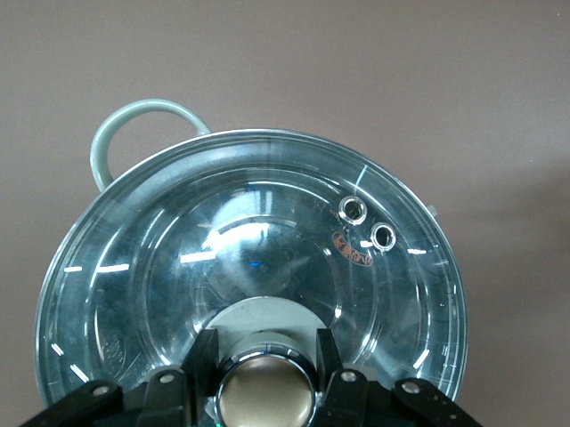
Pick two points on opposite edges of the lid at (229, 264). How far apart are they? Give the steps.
Actual size ≈ 22.8 cm
Opposite edges: (49, 268), (454, 261)
Apparent size = √((454 - 49)² + (268 - 261)²) = 405 px
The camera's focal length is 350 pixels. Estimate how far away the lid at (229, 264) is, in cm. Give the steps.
Distance from the camera = focal length · actual size / apparent size = 350 · 22.8 / 405 = 19.7 cm
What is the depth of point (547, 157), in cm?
34.7
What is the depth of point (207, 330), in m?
0.16
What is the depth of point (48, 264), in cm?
31.1
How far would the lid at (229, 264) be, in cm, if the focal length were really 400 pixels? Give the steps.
Distance from the camera = focal length · actual size / apparent size = 400 · 22.8 / 405 = 22.5 cm
